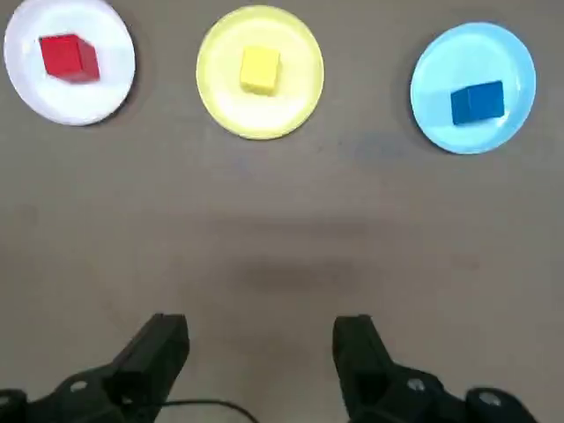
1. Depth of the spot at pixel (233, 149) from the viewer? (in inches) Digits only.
20.7
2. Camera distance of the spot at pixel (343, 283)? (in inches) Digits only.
22.1
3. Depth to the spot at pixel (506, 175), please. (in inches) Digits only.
21.2
